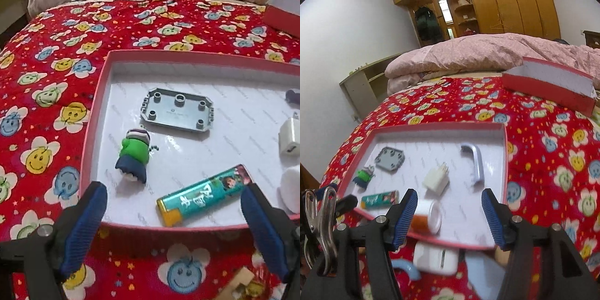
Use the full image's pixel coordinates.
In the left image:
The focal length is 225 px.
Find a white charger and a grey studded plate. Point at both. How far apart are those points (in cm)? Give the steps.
White charger: at (293, 137), depth ≈ 18.8 cm
Grey studded plate: at (178, 116), depth ≈ 21.6 cm
Offset across the image ≈ 10.9 cm
Depth offset = 21.6 − 18.8 = 2.8 cm
Straight-line distance = √(offset across the image² + depth offset²) = √(10.9² + 2.8²) = 11.3 cm
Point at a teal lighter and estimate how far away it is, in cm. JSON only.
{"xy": [206, 194], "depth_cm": 16.5}
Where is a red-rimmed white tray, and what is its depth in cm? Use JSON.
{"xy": [94, 132], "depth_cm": 17.8}
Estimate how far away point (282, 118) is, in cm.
23.3
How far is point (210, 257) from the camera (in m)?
0.15
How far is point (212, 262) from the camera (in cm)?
14.7
